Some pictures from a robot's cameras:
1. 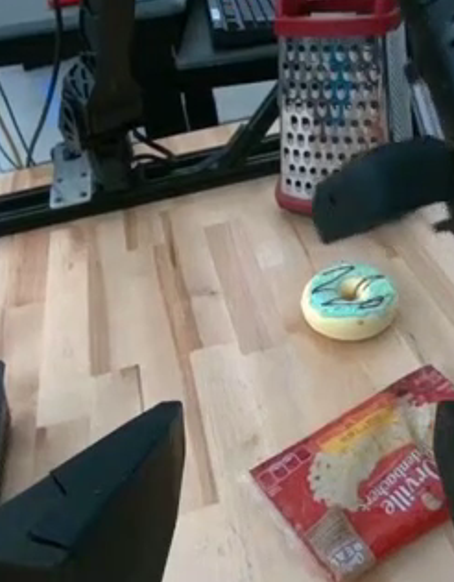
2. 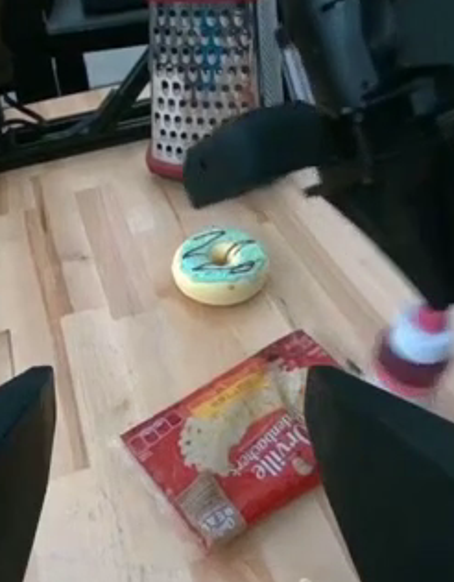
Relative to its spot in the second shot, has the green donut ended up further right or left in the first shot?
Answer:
right
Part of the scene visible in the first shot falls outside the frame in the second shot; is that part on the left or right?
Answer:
left
